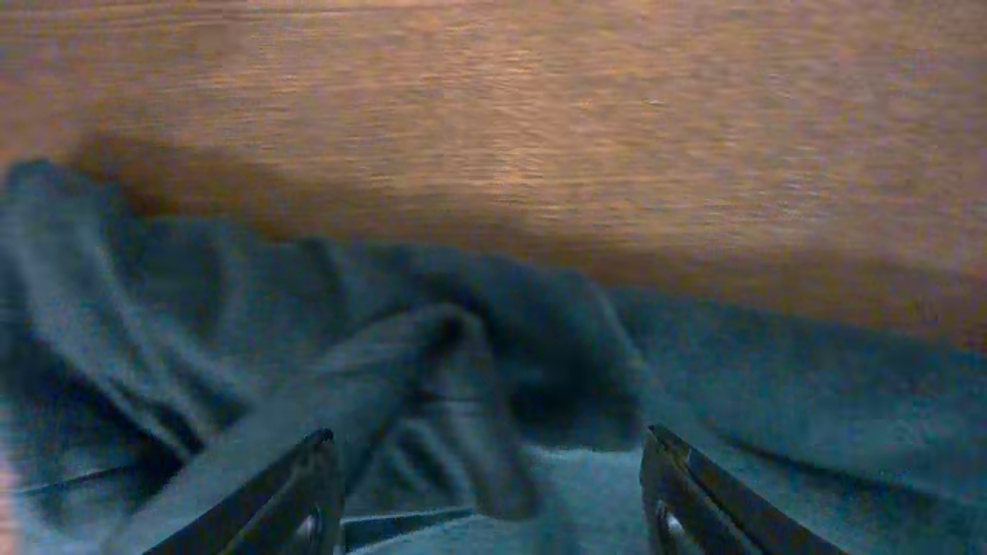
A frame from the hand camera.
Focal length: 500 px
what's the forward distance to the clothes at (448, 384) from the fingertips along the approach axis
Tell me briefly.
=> 21 mm.
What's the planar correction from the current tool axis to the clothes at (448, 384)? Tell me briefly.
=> Roughly 10 mm to the left and 0 mm up.
